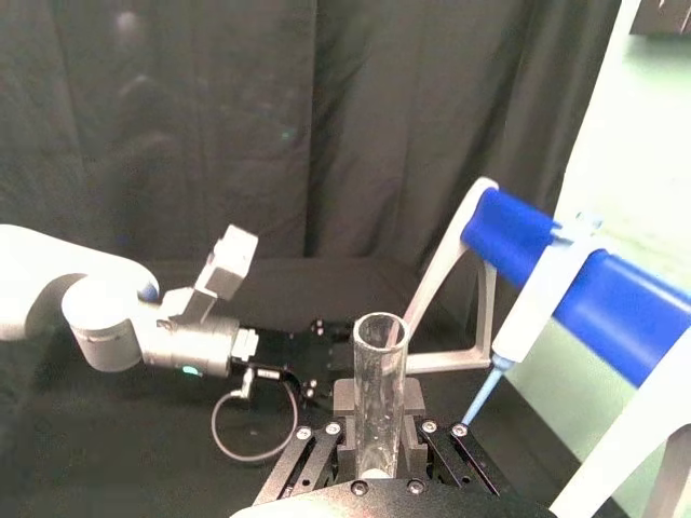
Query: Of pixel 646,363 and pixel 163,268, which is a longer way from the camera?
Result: pixel 163,268
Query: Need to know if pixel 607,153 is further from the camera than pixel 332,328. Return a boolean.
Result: true
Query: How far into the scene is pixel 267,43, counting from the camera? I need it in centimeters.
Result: It's about 66.2 centimeters away.
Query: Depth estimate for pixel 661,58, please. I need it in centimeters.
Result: 65.6 centimeters from the camera.
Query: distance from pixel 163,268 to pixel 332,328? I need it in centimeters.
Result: I get 45.7 centimeters.
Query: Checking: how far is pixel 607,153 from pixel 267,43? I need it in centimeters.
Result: Approximately 61.6 centimeters.
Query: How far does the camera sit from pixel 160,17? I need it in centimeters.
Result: 62.0 centimeters.
